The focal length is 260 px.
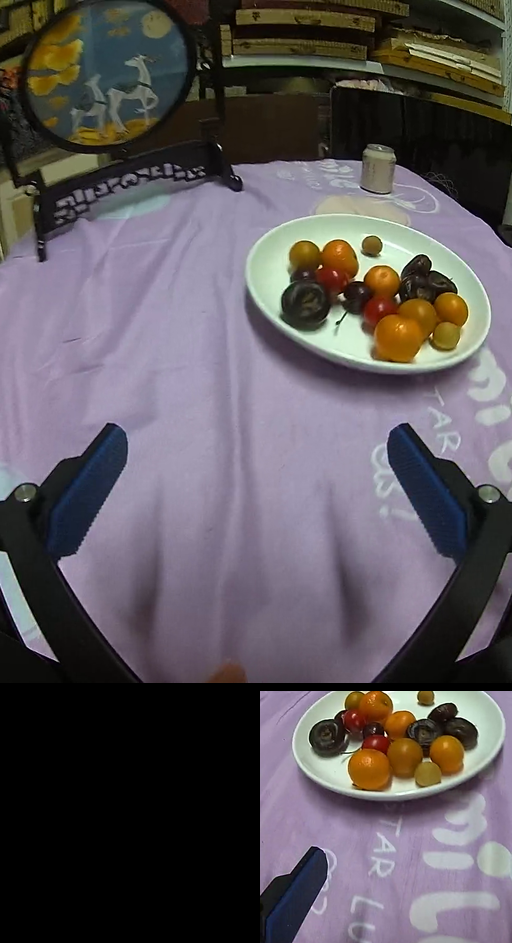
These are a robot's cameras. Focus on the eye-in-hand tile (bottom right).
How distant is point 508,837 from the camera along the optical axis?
202mm

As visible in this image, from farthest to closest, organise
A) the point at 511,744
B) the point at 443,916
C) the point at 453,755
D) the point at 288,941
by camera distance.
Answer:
the point at 511,744 → the point at 453,755 → the point at 443,916 → the point at 288,941

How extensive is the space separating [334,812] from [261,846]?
0.285 feet

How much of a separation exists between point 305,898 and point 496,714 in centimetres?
28.2

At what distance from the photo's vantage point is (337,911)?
194 mm

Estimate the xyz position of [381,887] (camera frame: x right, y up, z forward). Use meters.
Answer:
(-0.005, -0.057, 0.201)

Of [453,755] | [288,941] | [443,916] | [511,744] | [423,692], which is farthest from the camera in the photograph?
[423,692]

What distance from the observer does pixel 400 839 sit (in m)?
0.225

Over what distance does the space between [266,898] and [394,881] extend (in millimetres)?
133

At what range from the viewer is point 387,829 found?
0.233 metres

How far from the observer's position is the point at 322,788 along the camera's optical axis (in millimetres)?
277

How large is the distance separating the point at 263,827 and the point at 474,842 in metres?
0.211

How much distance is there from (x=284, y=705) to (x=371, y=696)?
0.712ft

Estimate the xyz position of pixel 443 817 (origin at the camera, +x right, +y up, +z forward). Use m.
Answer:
(0.052, -0.001, 0.231)

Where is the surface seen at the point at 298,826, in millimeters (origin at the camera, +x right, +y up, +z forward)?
(-89, -12, 249)

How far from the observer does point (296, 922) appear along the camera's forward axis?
0.289 ft

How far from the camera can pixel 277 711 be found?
0.401 m

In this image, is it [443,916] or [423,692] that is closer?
[443,916]

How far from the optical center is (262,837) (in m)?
0.247

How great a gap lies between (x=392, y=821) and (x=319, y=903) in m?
0.100

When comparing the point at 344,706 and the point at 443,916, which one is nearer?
the point at 443,916

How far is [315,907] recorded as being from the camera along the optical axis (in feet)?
0.653

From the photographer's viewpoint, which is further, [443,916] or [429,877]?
[429,877]
